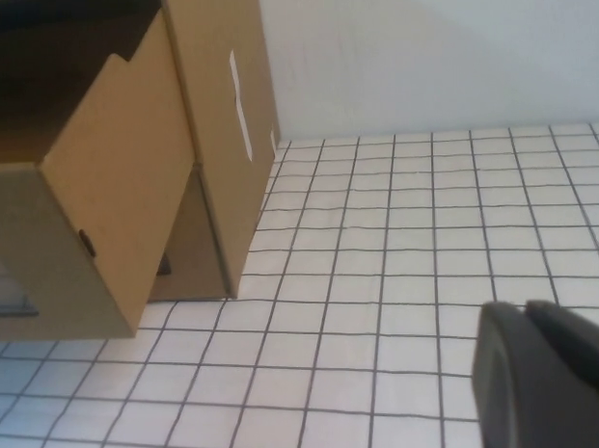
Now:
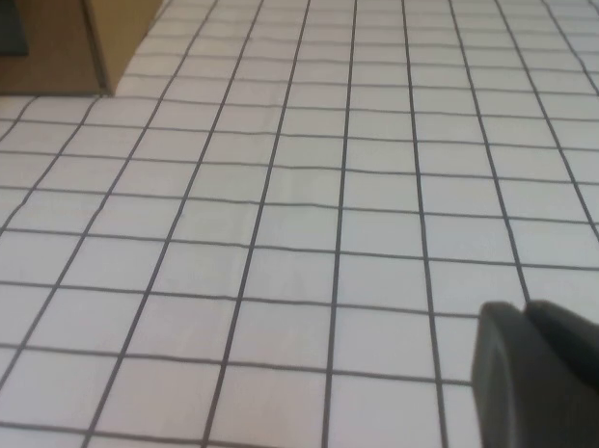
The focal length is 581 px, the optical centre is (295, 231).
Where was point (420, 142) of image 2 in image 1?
hidden
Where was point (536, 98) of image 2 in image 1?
out of view
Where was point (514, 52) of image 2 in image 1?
[584, 231]
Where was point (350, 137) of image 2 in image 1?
[440, 334]
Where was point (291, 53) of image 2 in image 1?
[380, 242]
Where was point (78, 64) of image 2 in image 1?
[210, 278]
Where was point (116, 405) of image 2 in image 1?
out of view
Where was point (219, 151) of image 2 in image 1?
[328, 354]
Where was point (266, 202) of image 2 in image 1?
[373, 409]
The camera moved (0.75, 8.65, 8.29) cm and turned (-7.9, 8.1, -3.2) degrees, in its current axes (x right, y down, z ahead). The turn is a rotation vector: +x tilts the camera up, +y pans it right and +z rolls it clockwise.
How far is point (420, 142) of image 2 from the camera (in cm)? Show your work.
Match in image 1: hidden, so can't triangulate
Depth ≈ 39.7 cm
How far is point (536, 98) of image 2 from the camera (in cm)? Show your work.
Match in image 1: out of view, so can't triangulate
Depth ≈ 43.9 cm
